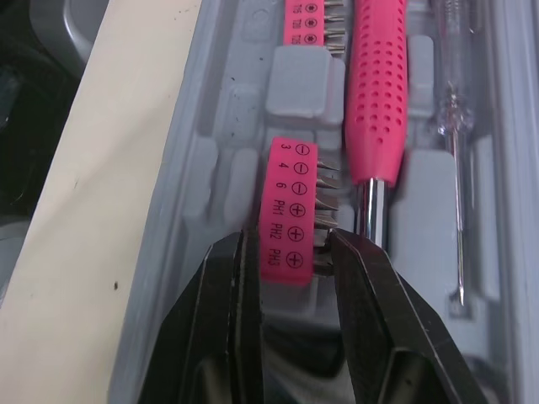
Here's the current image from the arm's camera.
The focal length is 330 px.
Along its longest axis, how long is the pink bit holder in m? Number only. 0.047
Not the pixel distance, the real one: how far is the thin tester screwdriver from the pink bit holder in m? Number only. 0.071
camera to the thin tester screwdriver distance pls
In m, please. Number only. 0.121
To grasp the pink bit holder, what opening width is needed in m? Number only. 0.017
